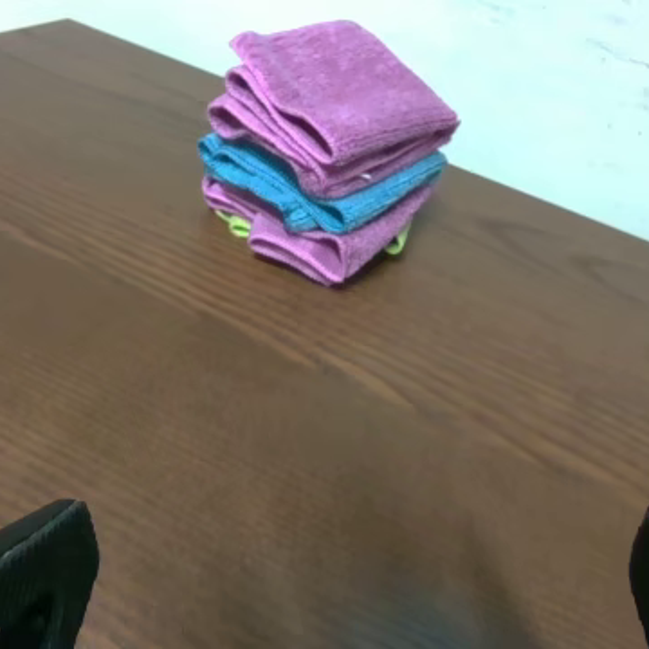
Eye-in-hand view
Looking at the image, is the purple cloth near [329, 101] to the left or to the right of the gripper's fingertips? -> left
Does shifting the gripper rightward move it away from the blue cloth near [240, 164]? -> yes
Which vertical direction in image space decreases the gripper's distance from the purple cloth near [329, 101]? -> up
